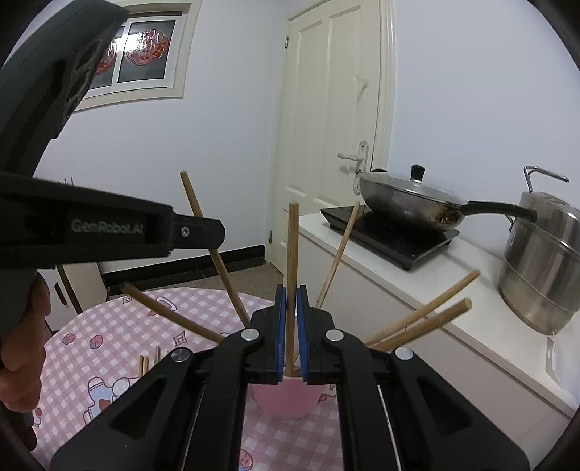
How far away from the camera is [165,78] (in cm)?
105.9

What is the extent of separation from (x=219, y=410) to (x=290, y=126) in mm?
1520

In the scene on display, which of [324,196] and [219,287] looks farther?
[219,287]

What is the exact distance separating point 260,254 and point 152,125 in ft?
4.378

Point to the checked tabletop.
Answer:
(109, 362)

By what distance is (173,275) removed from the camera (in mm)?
1550

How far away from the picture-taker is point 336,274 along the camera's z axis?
47.6cm

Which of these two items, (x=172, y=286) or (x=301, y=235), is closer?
(x=301, y=235)

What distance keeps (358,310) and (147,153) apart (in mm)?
1458

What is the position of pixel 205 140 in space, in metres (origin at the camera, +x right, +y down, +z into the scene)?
(-0.562, -0.644, 1.340)

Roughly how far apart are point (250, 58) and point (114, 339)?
5.697 feet

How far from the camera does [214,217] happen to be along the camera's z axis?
1590mm

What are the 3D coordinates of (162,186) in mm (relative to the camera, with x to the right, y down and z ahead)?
(-844, -336, 1303)

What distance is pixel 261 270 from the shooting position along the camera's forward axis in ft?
5.859

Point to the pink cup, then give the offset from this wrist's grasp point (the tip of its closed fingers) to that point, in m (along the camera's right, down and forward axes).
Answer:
(285, 399), offset (-0.005, 0.114, 0.039)

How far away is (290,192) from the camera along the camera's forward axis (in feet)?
4.884

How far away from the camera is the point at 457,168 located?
1.900 feet

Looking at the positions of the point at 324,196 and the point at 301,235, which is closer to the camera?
the point at 301,235

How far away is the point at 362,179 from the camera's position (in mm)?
532
